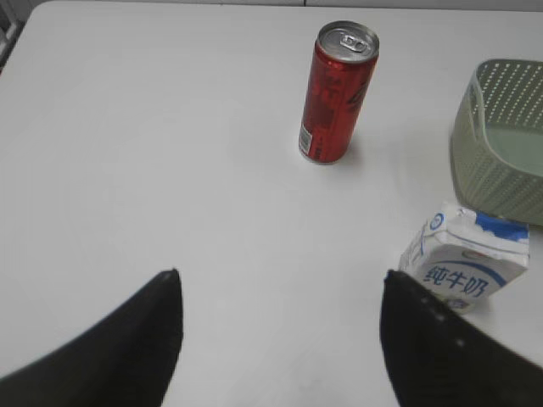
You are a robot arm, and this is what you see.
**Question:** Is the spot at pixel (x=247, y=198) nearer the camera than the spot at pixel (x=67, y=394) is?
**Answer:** nope

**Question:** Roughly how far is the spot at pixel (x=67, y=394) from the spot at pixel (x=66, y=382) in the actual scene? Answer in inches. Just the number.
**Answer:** 0.2

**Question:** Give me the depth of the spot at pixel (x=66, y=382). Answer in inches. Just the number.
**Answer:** 2.7

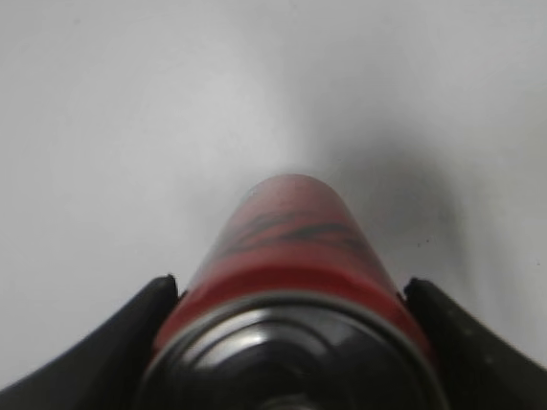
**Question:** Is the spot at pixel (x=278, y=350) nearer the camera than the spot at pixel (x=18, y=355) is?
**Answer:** yep

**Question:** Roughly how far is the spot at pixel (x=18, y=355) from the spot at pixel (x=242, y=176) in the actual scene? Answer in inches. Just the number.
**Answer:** 6.2

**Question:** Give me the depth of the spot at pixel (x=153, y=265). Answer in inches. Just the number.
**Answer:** 9.7

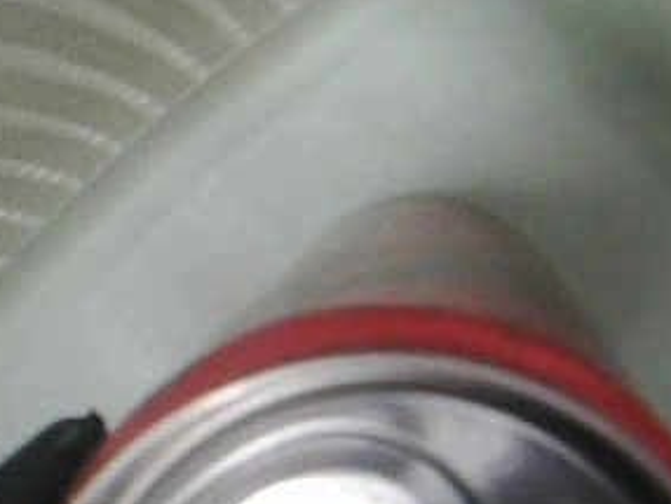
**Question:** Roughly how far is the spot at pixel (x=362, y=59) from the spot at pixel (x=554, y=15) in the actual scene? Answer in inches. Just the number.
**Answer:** 1.5

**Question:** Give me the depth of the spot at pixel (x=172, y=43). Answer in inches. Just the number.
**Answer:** 8.1

